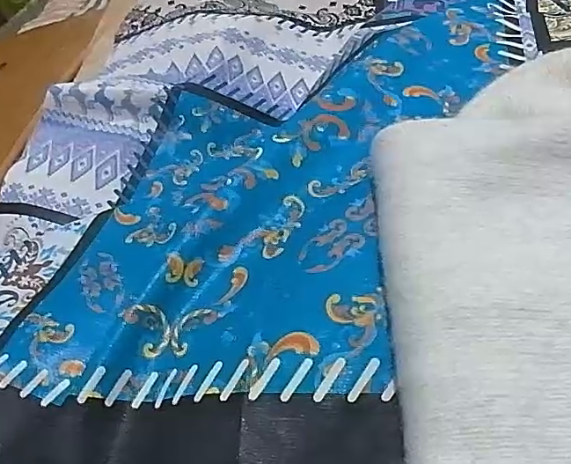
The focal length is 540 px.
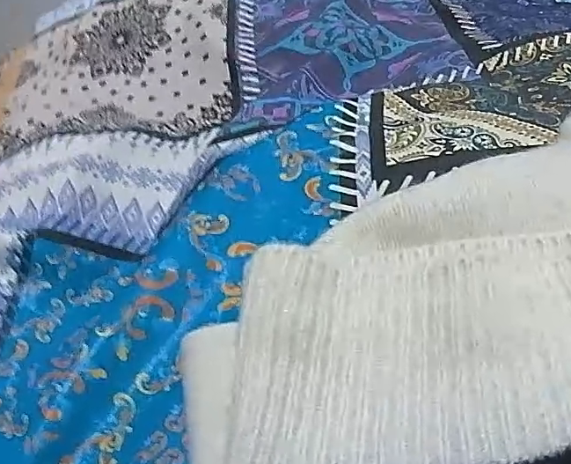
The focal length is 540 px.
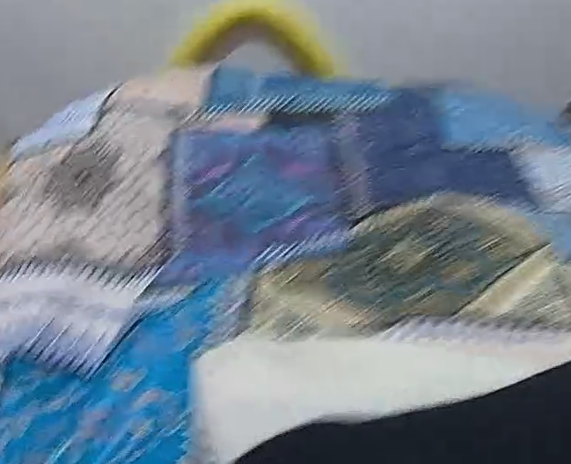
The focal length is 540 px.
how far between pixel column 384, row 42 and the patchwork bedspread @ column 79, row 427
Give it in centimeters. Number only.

133.2

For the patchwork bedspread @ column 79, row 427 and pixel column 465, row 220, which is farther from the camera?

pixel column 465, row 220

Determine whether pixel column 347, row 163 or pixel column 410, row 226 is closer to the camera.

pixel column 410, row 226

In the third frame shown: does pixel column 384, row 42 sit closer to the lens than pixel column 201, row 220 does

no

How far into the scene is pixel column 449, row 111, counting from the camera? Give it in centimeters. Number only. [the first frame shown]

22.0

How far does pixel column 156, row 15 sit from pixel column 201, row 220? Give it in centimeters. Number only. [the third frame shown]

101.1

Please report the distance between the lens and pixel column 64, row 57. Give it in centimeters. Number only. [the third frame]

136.1

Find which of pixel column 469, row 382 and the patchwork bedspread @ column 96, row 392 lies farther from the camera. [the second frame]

patchwork bedspread @ column 96, row 392

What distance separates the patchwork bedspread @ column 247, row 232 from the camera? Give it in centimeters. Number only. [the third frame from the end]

20.4

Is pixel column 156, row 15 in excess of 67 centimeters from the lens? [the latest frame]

yes

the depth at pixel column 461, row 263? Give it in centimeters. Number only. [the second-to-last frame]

15.2

